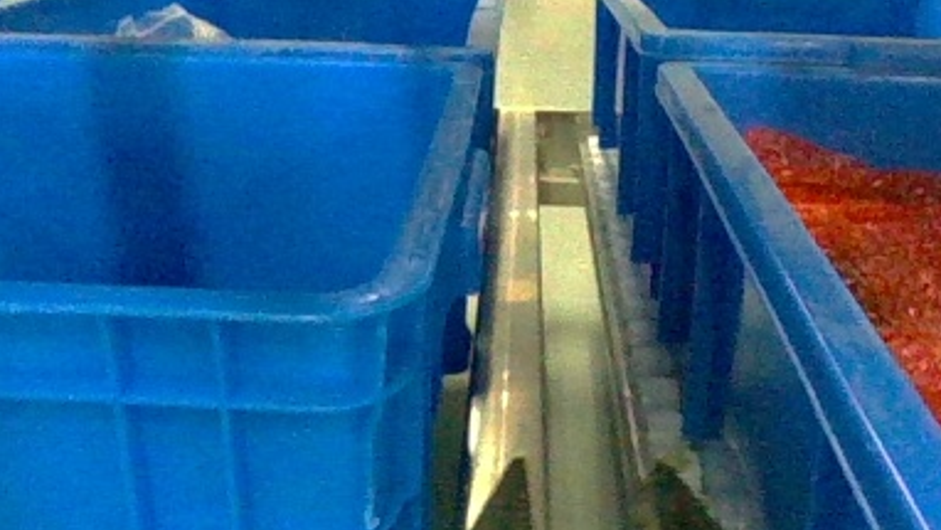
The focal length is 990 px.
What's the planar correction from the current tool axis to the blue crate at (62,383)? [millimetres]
left 122, down 86
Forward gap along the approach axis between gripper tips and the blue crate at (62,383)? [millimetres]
124
